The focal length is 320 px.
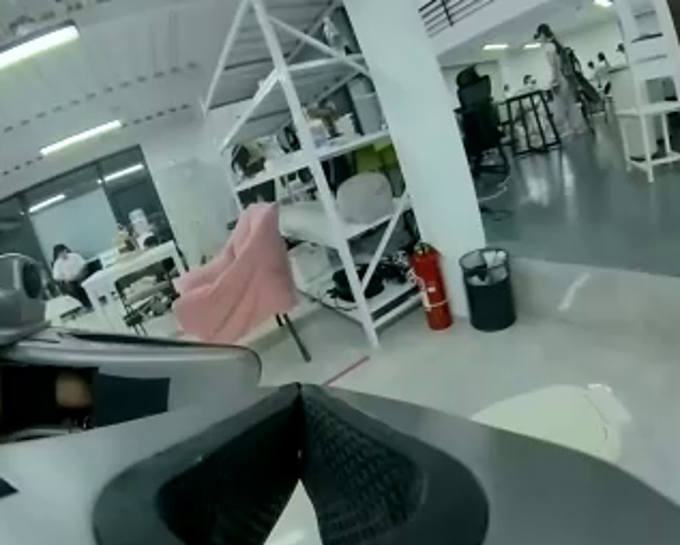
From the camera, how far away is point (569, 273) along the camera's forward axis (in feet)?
3.999

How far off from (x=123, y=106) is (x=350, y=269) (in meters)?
4.463

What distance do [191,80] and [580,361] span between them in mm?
5173

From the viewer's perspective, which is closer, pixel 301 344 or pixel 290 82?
pixel 290 82

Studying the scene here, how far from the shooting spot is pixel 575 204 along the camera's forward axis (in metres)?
1.687

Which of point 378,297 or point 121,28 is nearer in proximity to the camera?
point 378,297

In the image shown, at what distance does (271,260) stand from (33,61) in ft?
10.129

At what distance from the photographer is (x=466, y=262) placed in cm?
150.8

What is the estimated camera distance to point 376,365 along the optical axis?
5.008ft

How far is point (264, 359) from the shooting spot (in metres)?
1.863

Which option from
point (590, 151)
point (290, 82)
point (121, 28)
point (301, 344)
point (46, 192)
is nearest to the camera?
point (290, 82)

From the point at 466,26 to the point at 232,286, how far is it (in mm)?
7449

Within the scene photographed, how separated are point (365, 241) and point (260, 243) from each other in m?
1.064

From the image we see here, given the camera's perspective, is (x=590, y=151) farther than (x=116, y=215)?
No

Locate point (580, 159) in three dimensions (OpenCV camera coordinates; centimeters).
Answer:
(217.7, -94.2, 248.2)

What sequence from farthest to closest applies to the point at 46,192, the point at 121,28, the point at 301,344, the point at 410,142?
the point at 46,192 → the point at 121,28 → the point at 301,344 → the point at 410,142

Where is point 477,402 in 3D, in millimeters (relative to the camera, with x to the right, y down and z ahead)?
(504, 479, 1136)

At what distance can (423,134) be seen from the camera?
1.380 meters

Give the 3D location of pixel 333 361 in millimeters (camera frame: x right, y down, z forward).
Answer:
(-29, 461, 1665)

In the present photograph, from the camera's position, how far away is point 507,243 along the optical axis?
1.588 meters

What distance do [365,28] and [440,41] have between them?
22.833ft

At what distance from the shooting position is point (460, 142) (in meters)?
1.439

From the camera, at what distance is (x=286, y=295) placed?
1.673 m
